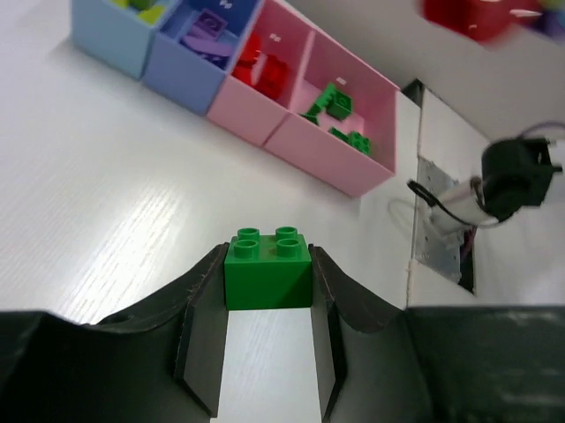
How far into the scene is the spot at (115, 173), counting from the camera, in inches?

13 inches

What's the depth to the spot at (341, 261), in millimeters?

411 millimeters

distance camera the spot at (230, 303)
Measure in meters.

0.12 meters

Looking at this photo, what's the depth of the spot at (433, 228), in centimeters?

52 centimeters

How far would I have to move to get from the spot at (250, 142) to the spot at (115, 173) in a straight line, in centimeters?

16 centimeters

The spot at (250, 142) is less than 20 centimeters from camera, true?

nope

